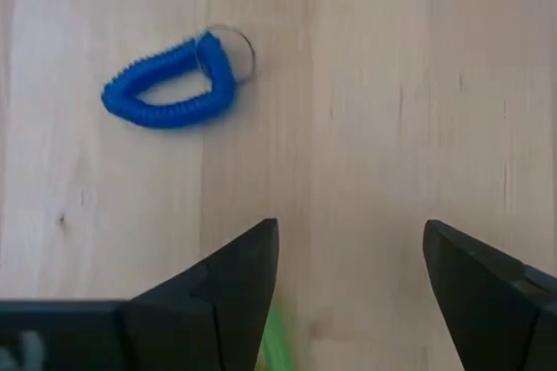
**Question:** Do we move right or left to line up with the blue keychain seen at x=199, y=53?
**Answer:** left

**Question:** Gripper-frame vertical error to the blue keychain seen at x=199, y=53 in cm? A rough figure will do. Number only. Use signs: + is up.
**Answer:** 6

**Question:** How far must the jaws travel forward to reach the level of the blue keychain seen at x=199, y=53 in cm? A rough figure will do. Number only.
**Answer:** 5

